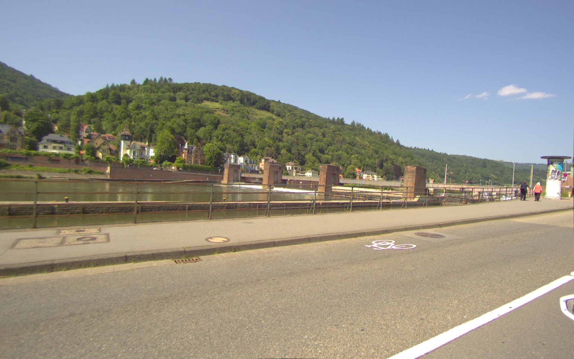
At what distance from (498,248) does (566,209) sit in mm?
17159

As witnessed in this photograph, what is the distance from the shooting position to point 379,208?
1322cm

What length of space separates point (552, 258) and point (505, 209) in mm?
11693

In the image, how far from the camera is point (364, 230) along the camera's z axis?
849 cm

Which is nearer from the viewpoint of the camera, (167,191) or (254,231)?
(254,231)

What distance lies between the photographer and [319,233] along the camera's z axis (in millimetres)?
7584

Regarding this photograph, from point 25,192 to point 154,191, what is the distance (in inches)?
101

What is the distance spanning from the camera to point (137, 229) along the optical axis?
6.76 meters

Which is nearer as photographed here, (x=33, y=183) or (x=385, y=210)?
(x=33, y=183)

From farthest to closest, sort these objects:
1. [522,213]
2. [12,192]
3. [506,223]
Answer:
[522,213], [506,223], [12,192]

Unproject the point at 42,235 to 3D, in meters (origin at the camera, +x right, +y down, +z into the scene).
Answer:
(-5.00, 1.04, 5.96)

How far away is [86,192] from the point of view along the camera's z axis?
7.09m

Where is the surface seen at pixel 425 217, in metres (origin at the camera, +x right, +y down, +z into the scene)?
(5.24, 1.32, 11.28)

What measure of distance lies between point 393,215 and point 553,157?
99.7 ft

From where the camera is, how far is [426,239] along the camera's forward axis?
8.01m

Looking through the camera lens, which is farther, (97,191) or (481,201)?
(481,201)

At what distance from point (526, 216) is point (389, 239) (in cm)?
1079

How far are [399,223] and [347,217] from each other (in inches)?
67.7

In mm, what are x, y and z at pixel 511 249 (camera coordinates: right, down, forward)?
(5164, 1506, 6853)

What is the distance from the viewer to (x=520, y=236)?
338 inches

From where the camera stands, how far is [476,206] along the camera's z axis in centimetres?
1603

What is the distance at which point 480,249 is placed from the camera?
6878 mm

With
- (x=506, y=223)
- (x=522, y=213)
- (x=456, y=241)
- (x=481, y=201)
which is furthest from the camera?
(x=481, y=201)
